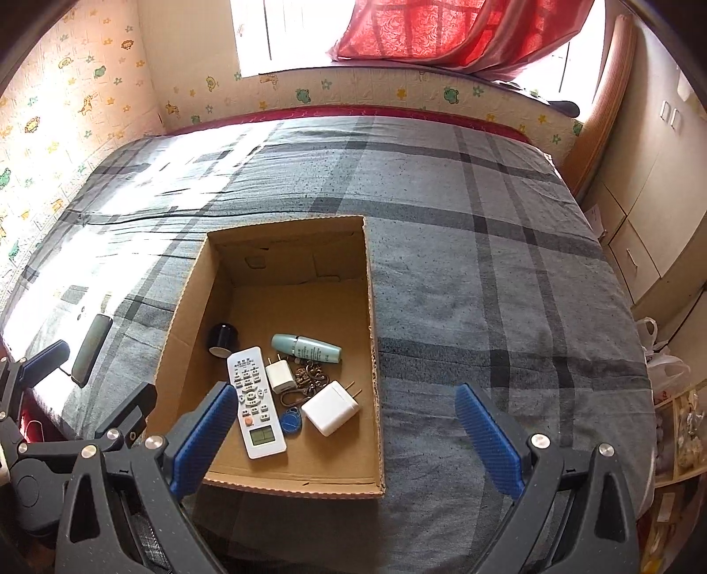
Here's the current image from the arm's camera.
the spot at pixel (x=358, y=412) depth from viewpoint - 12 in.
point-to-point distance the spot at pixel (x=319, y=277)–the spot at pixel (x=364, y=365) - 6 in.
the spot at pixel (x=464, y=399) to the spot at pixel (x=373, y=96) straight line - 54 in.
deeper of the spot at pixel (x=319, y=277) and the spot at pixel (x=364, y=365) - The spot at pixel (x=319, y=277).
